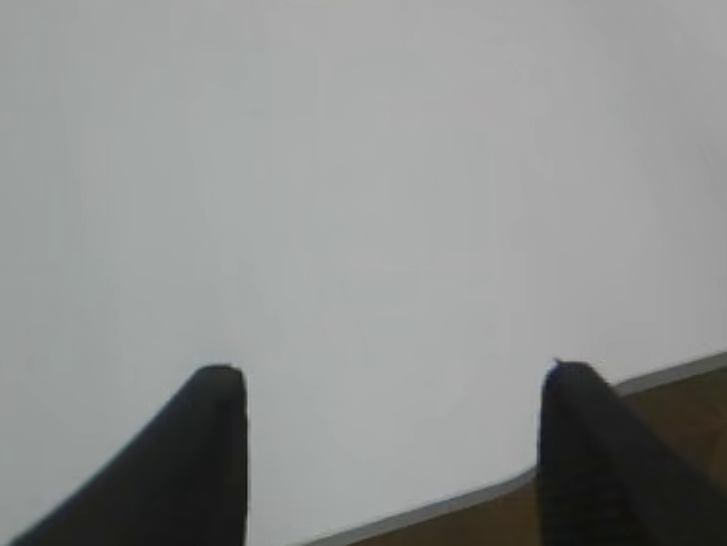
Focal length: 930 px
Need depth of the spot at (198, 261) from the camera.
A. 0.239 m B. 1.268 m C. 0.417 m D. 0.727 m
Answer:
C
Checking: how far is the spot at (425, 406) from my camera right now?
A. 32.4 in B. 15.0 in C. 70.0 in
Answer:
B
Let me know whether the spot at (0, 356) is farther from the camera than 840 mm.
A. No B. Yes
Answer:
A
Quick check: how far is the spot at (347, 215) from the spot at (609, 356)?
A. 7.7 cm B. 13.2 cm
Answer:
B
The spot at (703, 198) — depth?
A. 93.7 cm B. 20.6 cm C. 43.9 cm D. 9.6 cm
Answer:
C
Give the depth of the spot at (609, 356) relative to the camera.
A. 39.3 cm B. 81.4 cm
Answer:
A
